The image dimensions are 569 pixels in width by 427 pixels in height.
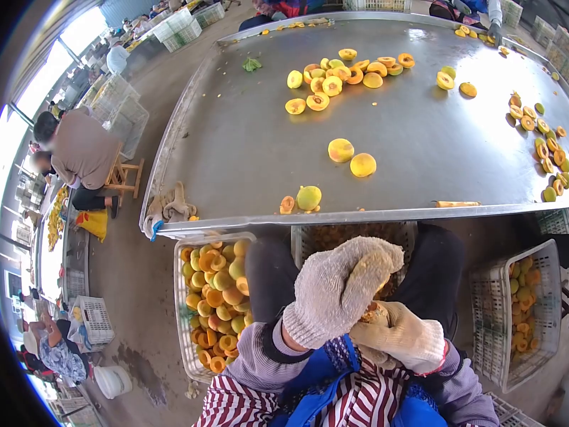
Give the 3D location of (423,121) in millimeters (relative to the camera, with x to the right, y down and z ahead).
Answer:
(381, -266, 485)

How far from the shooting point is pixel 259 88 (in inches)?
27.62

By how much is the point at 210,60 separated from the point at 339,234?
111.3 centimetres

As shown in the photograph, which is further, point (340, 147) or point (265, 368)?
point (340, 147)

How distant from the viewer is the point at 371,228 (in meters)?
0.815

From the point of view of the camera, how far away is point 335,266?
0.178 m

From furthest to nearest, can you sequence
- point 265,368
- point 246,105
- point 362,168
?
point 246,105 → point 362,168 → point 265,368

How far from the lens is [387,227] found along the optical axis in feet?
2.626

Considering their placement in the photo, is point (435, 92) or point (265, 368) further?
point (435, 92)

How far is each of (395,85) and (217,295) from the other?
88.3cm

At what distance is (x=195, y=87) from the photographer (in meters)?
0.849

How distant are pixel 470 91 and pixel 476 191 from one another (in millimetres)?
393

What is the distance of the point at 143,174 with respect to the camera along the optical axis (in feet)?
4.628

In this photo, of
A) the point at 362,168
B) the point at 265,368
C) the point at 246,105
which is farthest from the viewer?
the point at 246,105

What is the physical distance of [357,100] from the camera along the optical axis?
0.574 meters

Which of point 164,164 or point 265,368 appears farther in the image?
point 164,164

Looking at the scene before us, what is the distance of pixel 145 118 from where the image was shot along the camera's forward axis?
173.2 cm

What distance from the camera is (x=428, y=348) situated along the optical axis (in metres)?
0.165

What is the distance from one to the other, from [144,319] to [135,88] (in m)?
3.031

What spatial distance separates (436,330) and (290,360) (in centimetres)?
17.7

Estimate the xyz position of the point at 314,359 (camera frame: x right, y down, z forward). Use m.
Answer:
(0.043, 0.259, 0.323)

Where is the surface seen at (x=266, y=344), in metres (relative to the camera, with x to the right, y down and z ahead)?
(-0.027, 0.155, 0.227)

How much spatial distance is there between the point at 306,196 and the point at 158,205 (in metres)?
0.495
